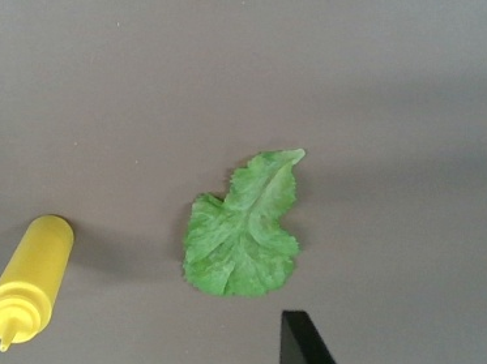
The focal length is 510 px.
**Question:** If the robot turns its camera a little to the right, does the yellow squeeze bottle at (20, 304) move toward the middle of the view?
**Answer:** no

**Question:** If the lettuce leaf at (240, 252) tows the yellow squeeze bottle at (20, 304) behind it, which way is the pair heading in the image, left or right?
**Answer:** right

